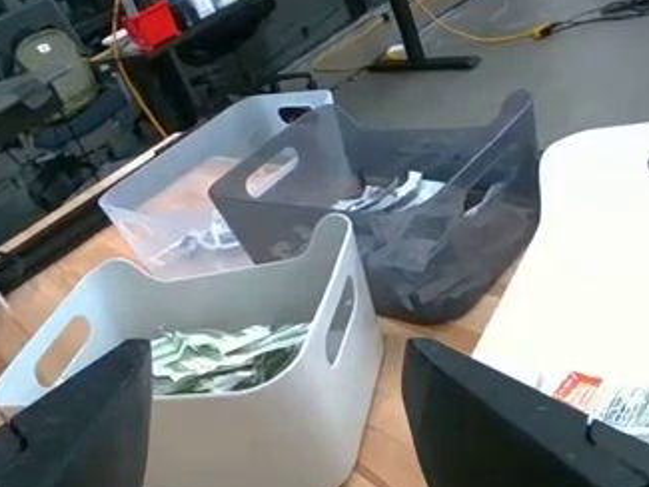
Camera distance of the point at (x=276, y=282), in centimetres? 40.4cm
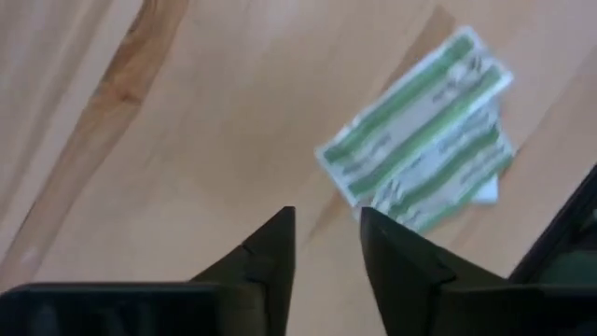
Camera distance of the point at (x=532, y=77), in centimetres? 15.0cm
